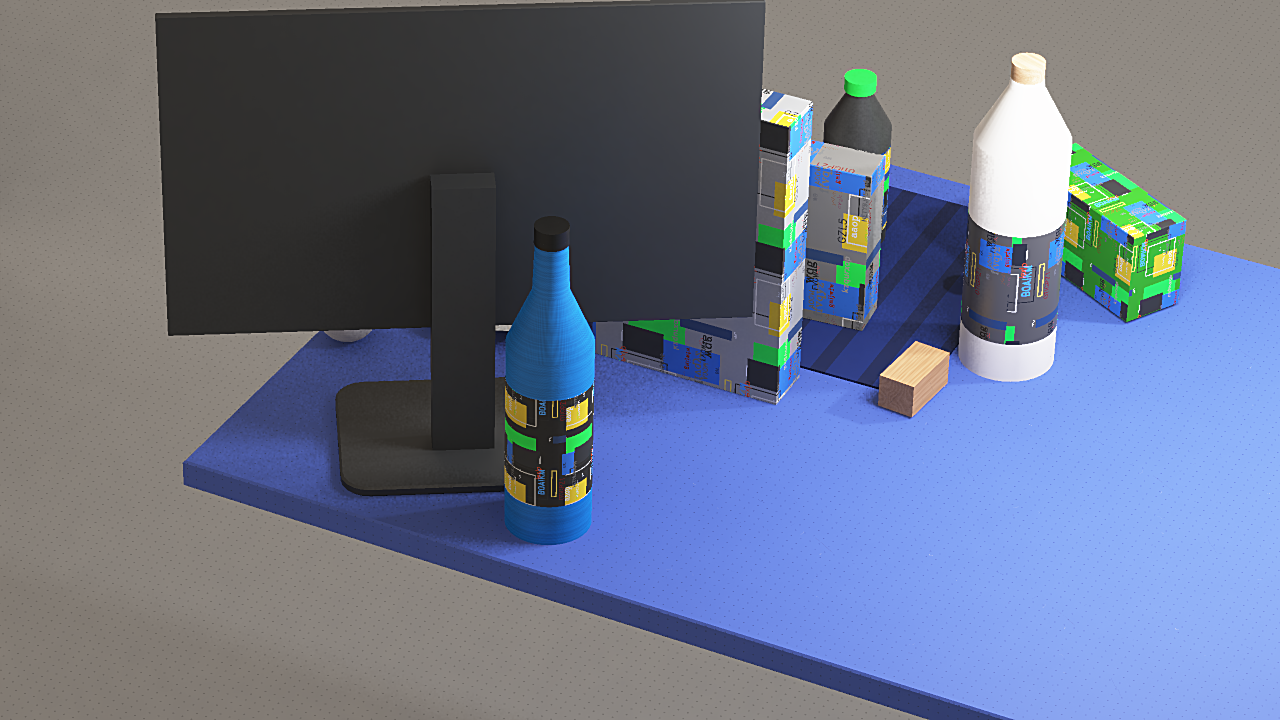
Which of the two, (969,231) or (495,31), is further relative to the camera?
(969,231)

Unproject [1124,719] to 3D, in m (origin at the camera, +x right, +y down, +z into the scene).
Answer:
(0.399, 0.296, 3.847)

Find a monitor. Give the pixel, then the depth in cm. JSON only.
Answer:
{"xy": [452, 189], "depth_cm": 398.7}

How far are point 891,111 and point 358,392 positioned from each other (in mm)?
2346

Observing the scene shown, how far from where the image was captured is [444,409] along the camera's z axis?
411.0 centimetres

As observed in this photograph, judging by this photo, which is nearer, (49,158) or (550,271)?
(550,271)

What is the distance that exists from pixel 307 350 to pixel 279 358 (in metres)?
1.622

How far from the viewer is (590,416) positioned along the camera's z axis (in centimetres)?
399.0

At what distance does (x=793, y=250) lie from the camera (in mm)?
4157

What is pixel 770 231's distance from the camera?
412.8cm

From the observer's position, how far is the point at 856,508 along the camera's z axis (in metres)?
4.091

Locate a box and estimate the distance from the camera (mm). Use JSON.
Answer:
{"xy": [843, 235], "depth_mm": 4276}

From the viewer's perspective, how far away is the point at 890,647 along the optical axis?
3.923 m

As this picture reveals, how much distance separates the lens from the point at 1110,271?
14.249 feet

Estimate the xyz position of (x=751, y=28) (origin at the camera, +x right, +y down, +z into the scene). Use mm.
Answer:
(94, -281, 3957)

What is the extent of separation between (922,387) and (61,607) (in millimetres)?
1572

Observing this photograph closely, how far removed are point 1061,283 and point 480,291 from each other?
645mm

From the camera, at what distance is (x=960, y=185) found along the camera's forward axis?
14.929ft
